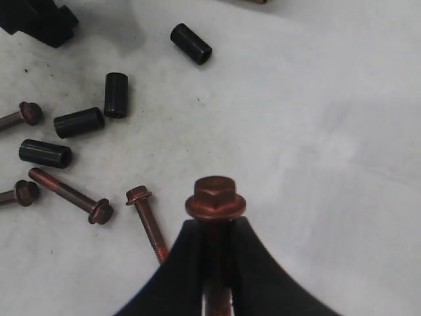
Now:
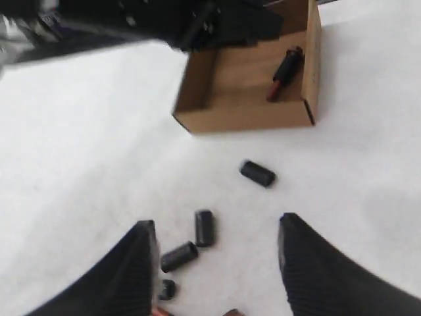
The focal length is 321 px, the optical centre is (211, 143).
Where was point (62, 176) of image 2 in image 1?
out of view
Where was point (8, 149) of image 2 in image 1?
out of view
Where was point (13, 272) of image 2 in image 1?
out of view
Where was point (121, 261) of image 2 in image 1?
on the gripper
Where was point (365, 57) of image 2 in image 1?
out of view
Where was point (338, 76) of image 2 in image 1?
out of view
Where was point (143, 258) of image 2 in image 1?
on the gripper
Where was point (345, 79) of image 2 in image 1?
out of view
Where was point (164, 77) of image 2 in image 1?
out of view
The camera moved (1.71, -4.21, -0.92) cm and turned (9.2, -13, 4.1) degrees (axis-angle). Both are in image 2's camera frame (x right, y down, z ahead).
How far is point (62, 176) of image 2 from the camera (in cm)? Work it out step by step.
Same point in image 1: out of view, so can't triangulate
Depth ≈ 37.7 cm
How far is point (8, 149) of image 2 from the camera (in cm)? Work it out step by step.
Same point in image 1: out of view, so can't triangulate
Depth ≈ 41.6 cm
